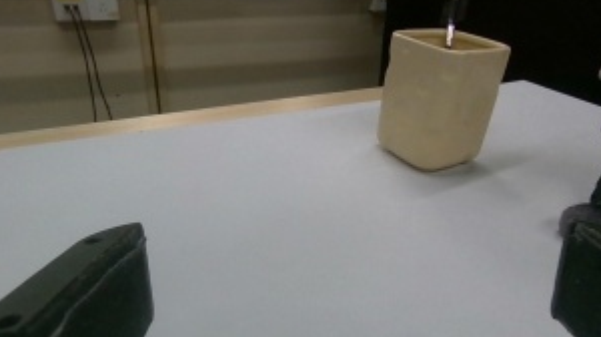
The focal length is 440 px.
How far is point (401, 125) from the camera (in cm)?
39.3
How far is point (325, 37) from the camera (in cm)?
172.2
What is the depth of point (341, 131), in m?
0.466
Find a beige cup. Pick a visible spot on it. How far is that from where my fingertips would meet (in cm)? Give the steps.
Where the fingertips would meet: at (346, 240), depth ≈ 11.4 cm
Beige cup: at (439, 95), depth ≈ 35.5 cm
Ahead = object depth − fingertip depth = 35.5 − 11.4 = 24.1 cm
Right of the fingertips ≈ 9.7 cm
Down from the fingertips ≈ -10.2 cm
Total distance = √(ahead² + right² + down²) = √(24.1² + 9.7² + (-10.2)²) = 27.9 cm
